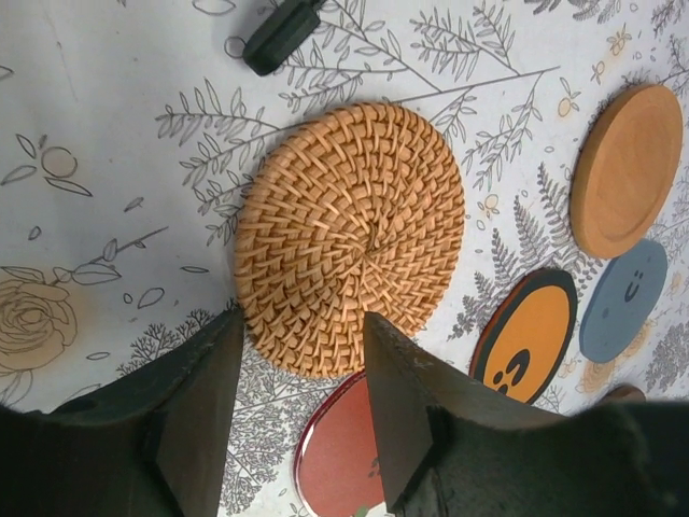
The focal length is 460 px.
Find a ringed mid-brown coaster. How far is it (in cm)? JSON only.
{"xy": [350, 236], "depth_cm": 15.7}
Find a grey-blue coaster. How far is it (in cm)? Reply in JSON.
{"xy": [629, 288], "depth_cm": 28.7}
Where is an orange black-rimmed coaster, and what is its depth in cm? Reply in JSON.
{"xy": [524, 339], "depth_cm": 24.3}
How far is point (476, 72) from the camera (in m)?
0.172
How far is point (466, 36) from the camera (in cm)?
16.5
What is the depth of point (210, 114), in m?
0.128
